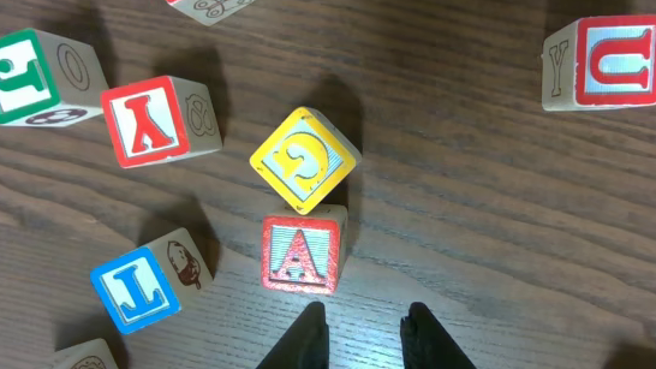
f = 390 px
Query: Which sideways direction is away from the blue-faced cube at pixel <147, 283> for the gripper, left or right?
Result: Right.
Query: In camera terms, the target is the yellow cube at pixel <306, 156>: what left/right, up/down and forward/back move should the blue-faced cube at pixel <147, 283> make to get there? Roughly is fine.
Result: Right 7 centimetres / up 5 centimetres / back 1 centimetre.
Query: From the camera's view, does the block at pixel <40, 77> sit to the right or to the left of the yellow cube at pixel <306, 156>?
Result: Left.
